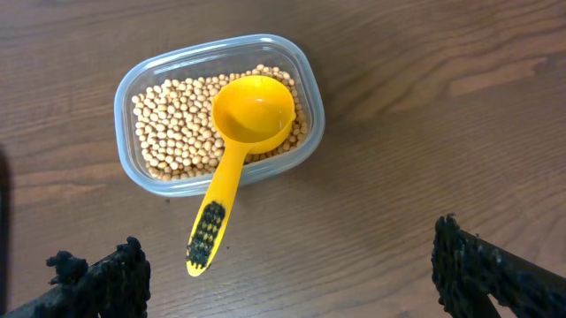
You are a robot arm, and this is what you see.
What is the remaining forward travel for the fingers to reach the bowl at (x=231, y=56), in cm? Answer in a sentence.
Projected onto the approach axis, the distance from the fingertips to the bowl at (x=231, y=56) comes to 18.8 cm.

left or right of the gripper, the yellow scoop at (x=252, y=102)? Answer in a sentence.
To center on the yellow scoop at (x=252, y=102), the arm must translate left.

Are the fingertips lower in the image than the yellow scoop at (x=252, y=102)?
Yes.

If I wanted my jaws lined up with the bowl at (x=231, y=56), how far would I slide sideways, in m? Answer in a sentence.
Measured left/right from the fingertips, the bowl at (x=231, y=56) sits 0.043 m left.

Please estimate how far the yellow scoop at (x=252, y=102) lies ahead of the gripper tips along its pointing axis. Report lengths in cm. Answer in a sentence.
The forward distance from the fingertips along the approach axis to the yellow scoop at (x=252, y=102) is 17.1 cm.

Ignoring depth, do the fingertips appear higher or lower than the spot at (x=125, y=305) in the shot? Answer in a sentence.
In the shot, the fingertips appear higher than the spot at (x=125, y=305).

